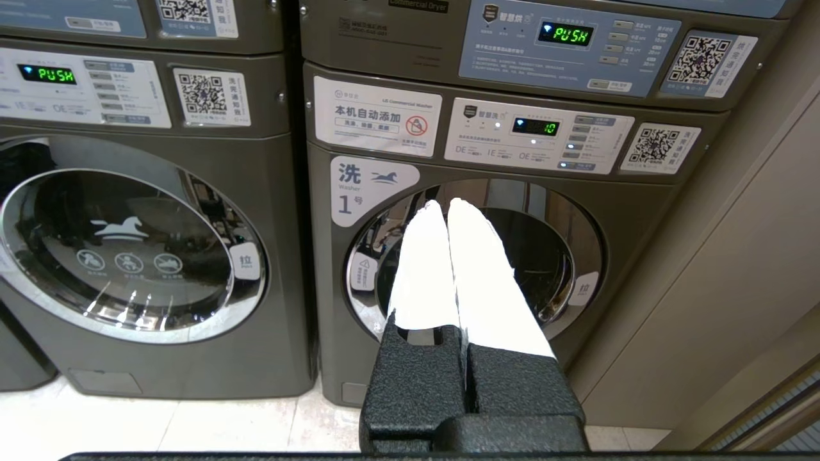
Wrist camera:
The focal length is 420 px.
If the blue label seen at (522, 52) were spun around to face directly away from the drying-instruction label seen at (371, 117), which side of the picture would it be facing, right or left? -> right
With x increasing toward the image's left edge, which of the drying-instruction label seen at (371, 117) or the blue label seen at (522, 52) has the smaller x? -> the blue label
